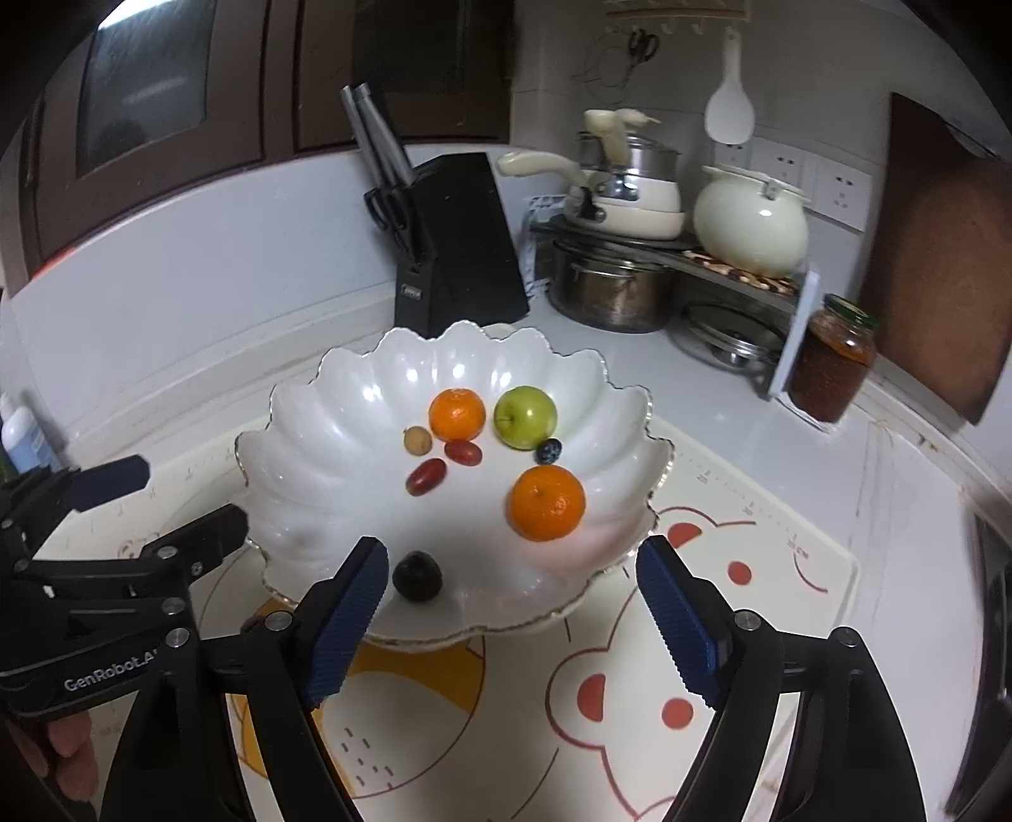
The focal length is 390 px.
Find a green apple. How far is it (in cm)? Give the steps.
Position in the image: (525, 418)
Edge pixels: (493, 418), (558, 418)
Size in the image = 558 - 493 = 65 px
Physical size ≈ 5.0 cm
Distance from the camera = focal length * physical size / size in the image = 390 * 5.0 / 65 = 30.0 cm
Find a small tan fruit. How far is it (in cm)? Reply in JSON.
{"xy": [417, 440], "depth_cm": 29.9}
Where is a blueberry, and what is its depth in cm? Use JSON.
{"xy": [549, 451], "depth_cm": 28.7}
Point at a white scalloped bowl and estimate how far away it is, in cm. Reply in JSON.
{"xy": [329, 454], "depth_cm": 28.6}
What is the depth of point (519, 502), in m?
0.233
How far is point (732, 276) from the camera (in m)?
0.363
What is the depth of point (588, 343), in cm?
49.1
